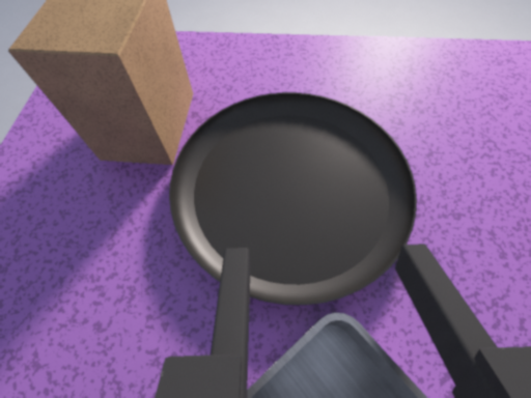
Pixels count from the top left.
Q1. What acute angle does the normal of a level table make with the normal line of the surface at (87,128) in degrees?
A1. 90°

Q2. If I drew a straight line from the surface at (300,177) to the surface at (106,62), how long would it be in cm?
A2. 11.9 centimetres

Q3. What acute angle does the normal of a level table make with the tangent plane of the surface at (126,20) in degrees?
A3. 90°

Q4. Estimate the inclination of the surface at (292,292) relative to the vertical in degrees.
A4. 60°

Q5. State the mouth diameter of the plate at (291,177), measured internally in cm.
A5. 14.2 centimetres

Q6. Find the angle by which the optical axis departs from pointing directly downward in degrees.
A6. 29°

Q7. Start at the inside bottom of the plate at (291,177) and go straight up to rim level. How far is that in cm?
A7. 1.1 centimetres

